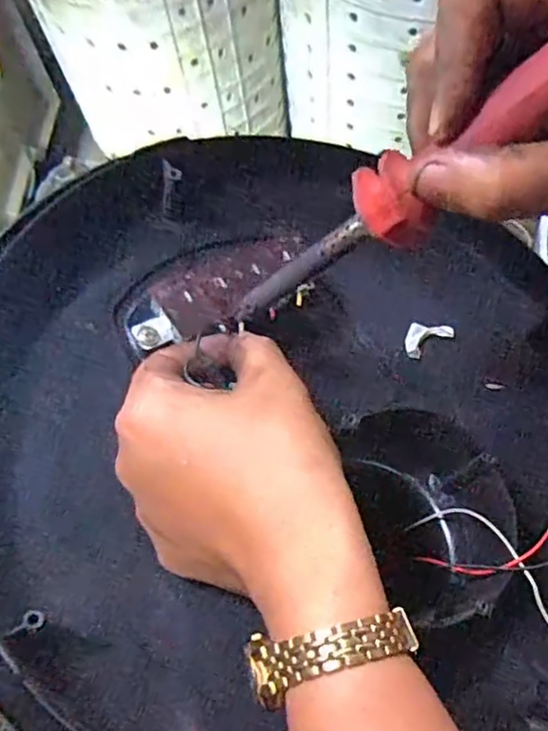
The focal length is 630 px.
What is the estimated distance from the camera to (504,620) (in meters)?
0.28

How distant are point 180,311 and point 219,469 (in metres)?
0.10

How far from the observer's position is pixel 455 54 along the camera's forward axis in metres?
0.19

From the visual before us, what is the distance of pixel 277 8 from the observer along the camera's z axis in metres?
0.73

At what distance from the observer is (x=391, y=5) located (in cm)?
59.1

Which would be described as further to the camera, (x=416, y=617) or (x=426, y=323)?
(x=426, y=323)

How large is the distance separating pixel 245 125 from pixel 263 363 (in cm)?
59.0

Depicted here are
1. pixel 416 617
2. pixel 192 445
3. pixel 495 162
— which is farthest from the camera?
pixel 416 617

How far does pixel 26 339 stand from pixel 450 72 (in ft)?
0.65

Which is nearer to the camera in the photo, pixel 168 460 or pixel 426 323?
pixel 168 460

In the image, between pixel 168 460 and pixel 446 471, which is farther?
pixel 446 471

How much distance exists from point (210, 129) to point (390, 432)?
0.54 m

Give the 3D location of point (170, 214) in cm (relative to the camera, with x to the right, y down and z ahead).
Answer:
(-4.7, -6.8, 32.6)

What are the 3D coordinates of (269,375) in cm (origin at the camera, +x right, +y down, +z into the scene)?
(-0.1, 0.6, 23.8)

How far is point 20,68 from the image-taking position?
822mm

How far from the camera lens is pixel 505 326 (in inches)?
13.31

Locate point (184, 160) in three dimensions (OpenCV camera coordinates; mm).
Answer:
(-40, -94, 332)

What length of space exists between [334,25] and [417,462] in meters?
0.47

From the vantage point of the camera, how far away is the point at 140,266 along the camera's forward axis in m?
0.32

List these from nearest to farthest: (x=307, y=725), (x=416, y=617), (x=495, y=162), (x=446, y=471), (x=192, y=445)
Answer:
(x=307, y=725)
(x=495, y=162)
(x=192, y=445)
(x=416, y=617)
(x=446, y=471)

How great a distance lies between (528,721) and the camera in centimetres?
24.1

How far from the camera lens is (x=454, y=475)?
12.51 inches
